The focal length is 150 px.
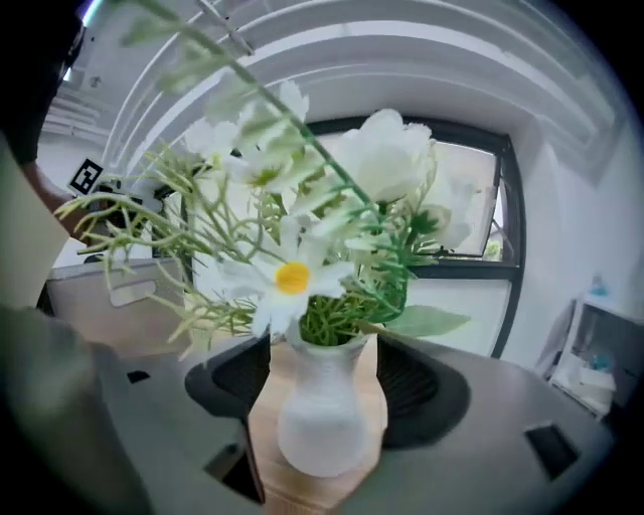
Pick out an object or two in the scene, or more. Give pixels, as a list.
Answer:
- small white vase [322, 427]

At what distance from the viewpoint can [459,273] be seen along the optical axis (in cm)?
64.2

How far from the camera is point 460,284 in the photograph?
0.672 m

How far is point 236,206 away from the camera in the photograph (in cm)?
96.9

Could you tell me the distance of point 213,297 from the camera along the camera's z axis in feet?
3.650

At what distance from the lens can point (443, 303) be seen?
2.313 feet

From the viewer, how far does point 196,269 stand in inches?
45.00

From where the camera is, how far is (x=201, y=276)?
1131mm
